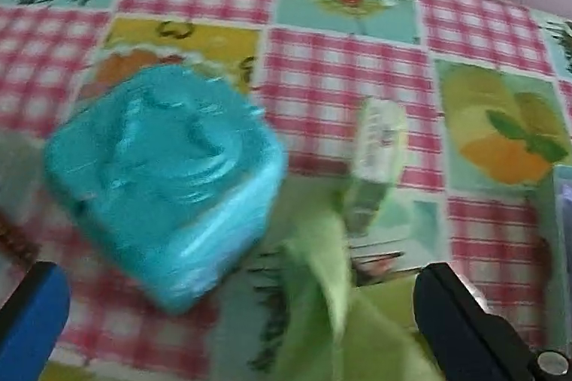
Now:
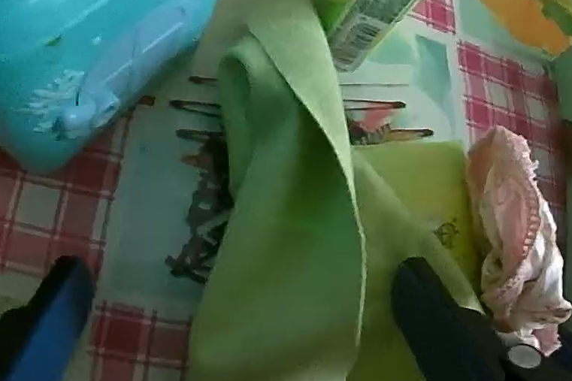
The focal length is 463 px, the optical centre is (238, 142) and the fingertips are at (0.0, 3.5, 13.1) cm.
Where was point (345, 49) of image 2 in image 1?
[356, 225]
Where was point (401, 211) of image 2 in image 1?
[380, 325]
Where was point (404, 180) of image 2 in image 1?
[385, 306]
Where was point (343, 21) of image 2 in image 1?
[346, 212]
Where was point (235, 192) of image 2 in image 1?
[288, 321]
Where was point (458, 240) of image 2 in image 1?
[422, 338]
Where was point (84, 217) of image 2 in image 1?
[200, 339]
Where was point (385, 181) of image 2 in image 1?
[372, 308]
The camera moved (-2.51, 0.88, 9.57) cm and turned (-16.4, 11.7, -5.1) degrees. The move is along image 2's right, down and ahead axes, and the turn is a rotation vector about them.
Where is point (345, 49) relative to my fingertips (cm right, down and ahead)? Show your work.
Match in image 1: (356, 225)
Lens distortion: small
With the camera's turn undone = (356, 225) rotated by (16.4, -11.7, 5.1) degrees = (256, 96)
Disparity in x = 256 − 345 = -89 px
Pixels from centre = 256 − 238 = 18 px
Depth = (focal length × move right − pixels from centre × move ahead) / disparity = (463 × (-2.51) − 18 × 9.57) / (-89) = (-1162.13 − 172.26) / (-89) = -1334.39 / (-89) = 15.0 cm
Right of the camera ≈ 3.6 cm
Down from the camera ≈ -3.1 cm
Offset = (right, down, depth) − fingertips = (3.6, -3.1, 15.0) − (0.0, 3.5, 13.1) = (3.6, -6.6, 1.9) cm
Between the fingers? no
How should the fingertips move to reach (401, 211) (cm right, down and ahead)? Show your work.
Match in image 1: (380, 325)
Lens distortion: noticeable, but triangulation still works here
With the camera's turn undone = (380, 325) rotated by (16.4, -11.7, 5.1) degrees = (266, 186)
Disparity in x = 266 − 401 = -135 px
Pixels from centre = 266 − 238 = 28 px
Depth = (focal length × move right − pixels from centre × move ahead) / disparity = (463 × (-2.51) − 28 × 9.57) / (-135) = (-1162.13 − 267.96) / (-135) = -1430.09 / (-135) = 10.6 cm
Right of the camera ≈ 3.9 cm
Down from the camera ≈ 1.7 cm
Offset = (right, down, depth) − fingertips = (3.9, 1.7, 10.6) − (0.0, 3.5, 13.1) = (3.9, -1.8, -2.5) cm
Between the fingers? no
